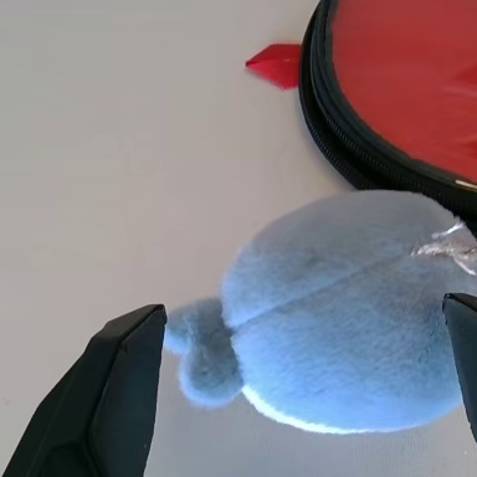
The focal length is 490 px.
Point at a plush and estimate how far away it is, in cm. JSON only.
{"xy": [323, 326], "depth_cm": 13.4}
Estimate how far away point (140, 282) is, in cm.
21.1
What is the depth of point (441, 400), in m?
0.136
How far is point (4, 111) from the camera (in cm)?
25.6
